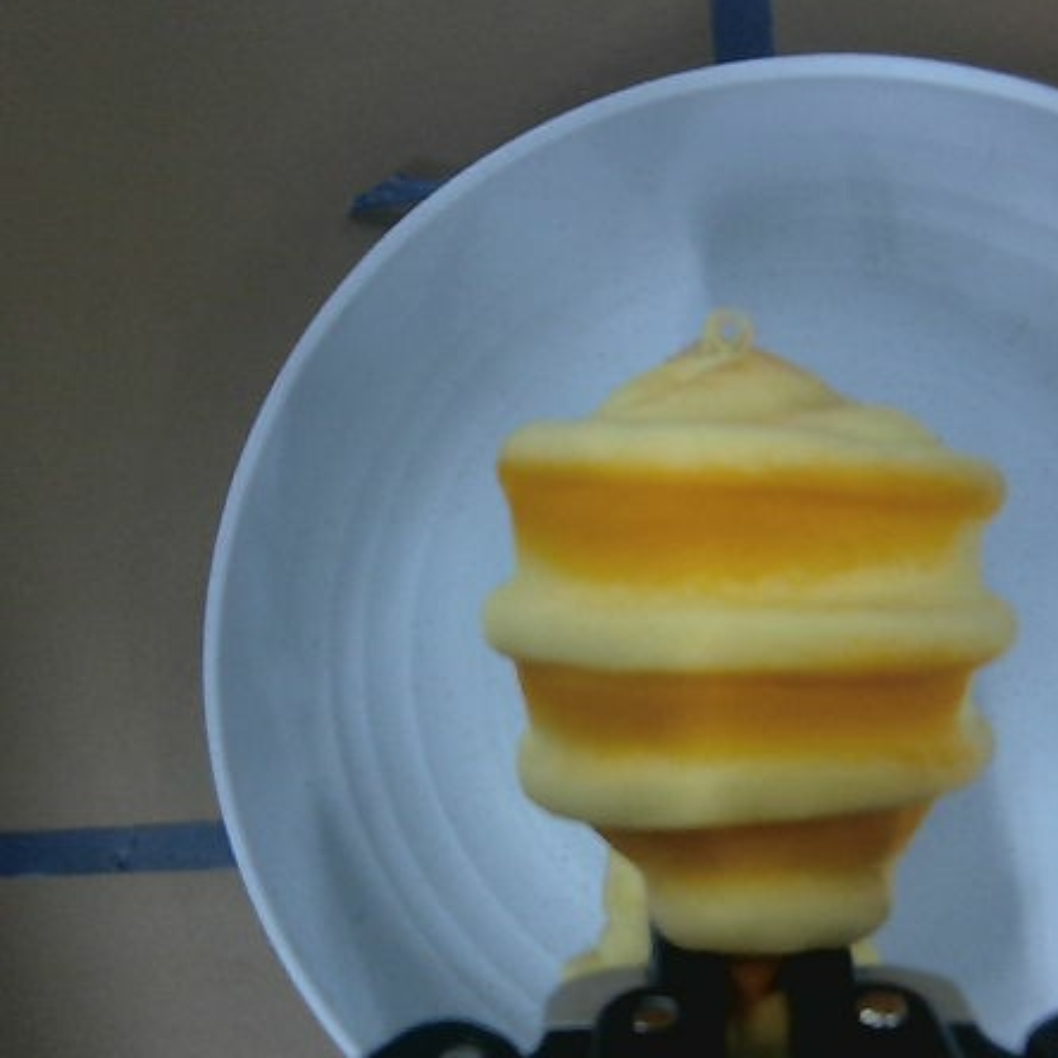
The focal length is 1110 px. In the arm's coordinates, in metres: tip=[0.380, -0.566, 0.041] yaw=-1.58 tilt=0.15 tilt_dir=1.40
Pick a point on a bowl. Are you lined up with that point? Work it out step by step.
Bowl: pixel (1006, 263)
Where the gripper would land: (734, 923)
Gap right in the picture ≈ 0.042 m
Gap up in the picture ≈ 0.096 m
Picture right, in the arm's axes = (cos(yaw), sin(yaw)) = (cos(-1.58), sin(-1.58)) = (-0.009, -1.000)
Picture up, in the arm's axes = (-sin(yaw), cos(yaw)) = (1.000, -0.009)
Move = gap right * picture right + gap up * picture up = 0.042 * (-0.009, -1.000) + 0.096 * (1.000, -0.009) = (0.096, -0.043) m
New position = tip + move = (0.380, -0.566) + (0.096, -0.043) = (0.476, -0.609) m
Length of the move = sqrt(0.096^2 + (-0.043)^2) = 0.105 m
Lined up (within 0.02 m)? 0.105 >= 0.02, so no
